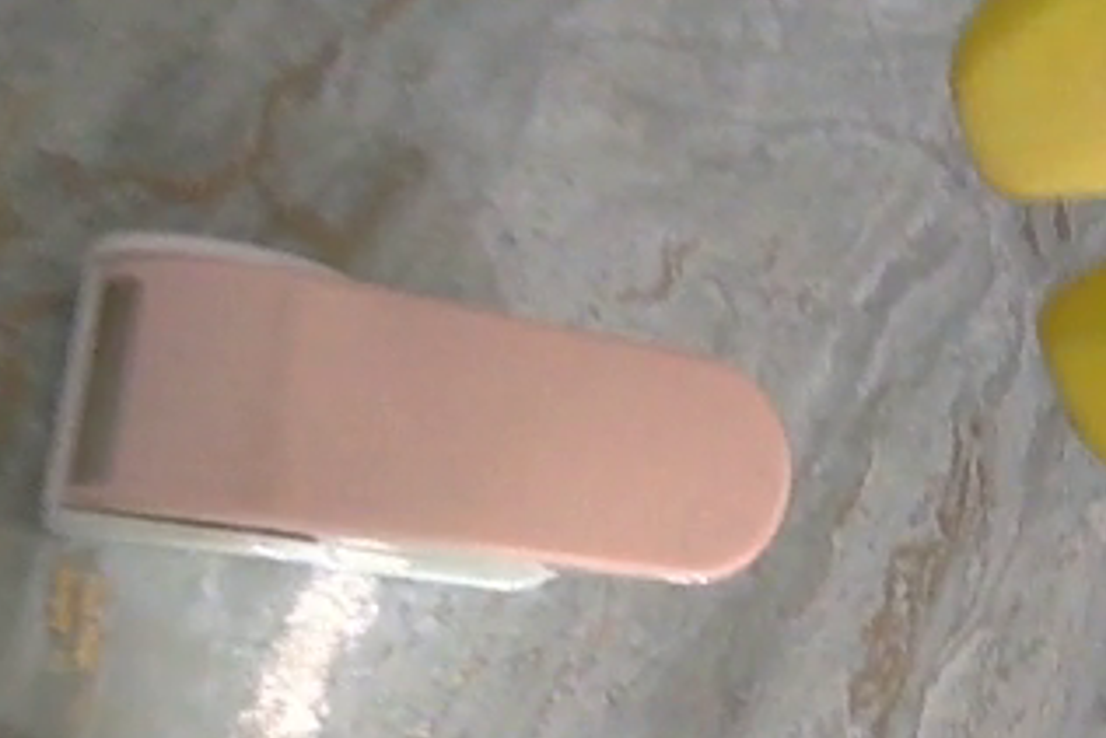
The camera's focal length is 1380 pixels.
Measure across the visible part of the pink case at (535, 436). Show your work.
Physical size ≈ 6.8 cm
Opposite edges: (67, 376), (789, 469)
Size in the image = √((789 - 67)² + (469 - 376)²) = 728 px
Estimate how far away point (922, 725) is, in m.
0.208
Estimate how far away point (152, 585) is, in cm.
14.0
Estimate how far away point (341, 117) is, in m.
0.156
